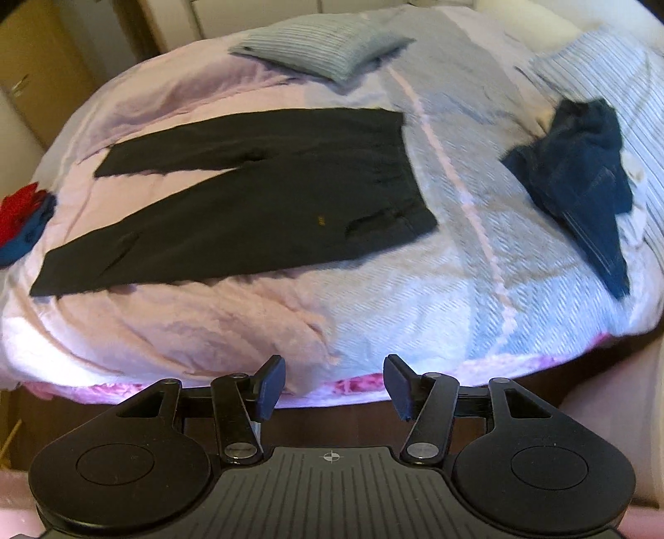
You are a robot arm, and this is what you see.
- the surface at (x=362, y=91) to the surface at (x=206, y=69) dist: 0.493 m
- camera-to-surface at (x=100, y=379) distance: 0.452 m
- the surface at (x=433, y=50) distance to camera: 0.677 m
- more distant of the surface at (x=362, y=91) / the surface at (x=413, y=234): the surface at (x=362, y=91)
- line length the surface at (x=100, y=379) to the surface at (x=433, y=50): 1.183 m
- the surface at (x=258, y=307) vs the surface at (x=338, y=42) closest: the surface at (x=258, y=307)
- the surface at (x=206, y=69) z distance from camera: 0.698 m
